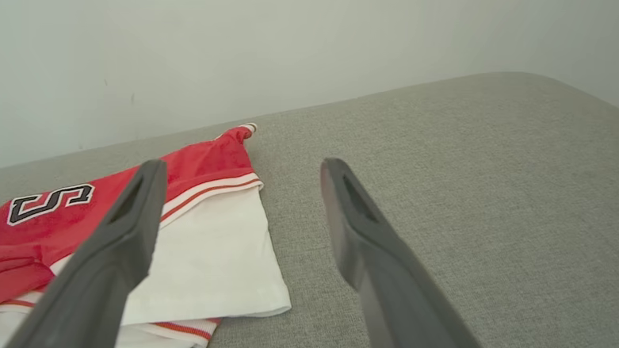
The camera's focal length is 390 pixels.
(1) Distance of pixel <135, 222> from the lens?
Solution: In this image, the depth of pixel <135, 222> is roughly 83 millimetres.
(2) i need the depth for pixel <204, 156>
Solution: The picture puts pixel <204, 156> at a depth of 320 millimetres.
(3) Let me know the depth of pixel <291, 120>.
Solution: From the lens, pixel <291, 120> is about 439 millimetres away.
